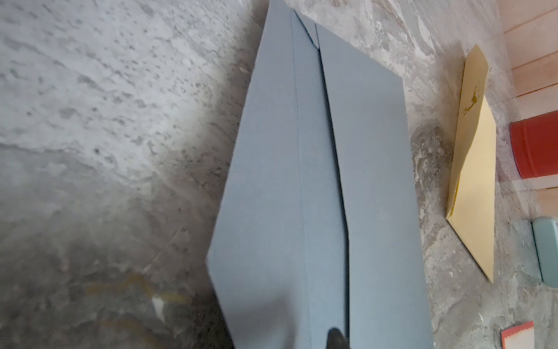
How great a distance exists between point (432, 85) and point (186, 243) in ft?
0.815

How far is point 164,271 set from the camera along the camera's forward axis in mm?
84

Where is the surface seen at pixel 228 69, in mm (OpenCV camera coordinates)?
(-19, -39, 111)

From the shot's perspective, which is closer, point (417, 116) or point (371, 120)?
point (371, 120)

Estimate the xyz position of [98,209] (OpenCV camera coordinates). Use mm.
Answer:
(-49, 9, 77)

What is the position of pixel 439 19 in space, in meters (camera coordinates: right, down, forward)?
(0.167, -0.150, 0.286)

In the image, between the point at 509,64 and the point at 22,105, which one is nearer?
the point at 22,105

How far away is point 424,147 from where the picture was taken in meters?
0.215

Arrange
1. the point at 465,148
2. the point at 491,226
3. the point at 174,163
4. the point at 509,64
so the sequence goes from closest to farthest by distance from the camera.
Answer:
the point at 174,163 → the point at 465,148 → the point at 491,226 → the point at 509,64

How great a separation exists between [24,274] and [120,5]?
0.249 ft

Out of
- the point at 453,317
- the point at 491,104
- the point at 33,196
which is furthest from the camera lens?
the point at 491,104

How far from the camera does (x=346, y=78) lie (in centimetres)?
15.3

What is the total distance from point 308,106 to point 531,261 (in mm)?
474

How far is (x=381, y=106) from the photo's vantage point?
17.2 centimetres

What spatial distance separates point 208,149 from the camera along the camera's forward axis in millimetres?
100

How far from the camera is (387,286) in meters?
0.144

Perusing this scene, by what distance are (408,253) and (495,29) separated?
517 mm

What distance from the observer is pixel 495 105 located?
1.285 ft

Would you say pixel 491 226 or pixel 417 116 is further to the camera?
pixel 491 226

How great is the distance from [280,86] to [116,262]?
0.086 metres

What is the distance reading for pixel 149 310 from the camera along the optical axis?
0.262 feet

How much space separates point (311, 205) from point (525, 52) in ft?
2.213

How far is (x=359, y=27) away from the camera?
0.595 feet
